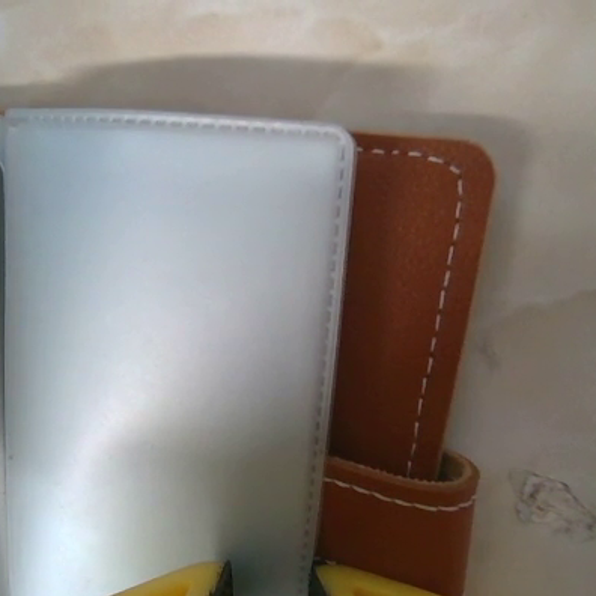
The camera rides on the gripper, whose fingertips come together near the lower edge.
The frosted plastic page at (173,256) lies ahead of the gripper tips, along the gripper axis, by 9 mm.
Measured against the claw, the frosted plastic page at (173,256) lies left.
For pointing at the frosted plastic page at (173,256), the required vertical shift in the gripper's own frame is up.
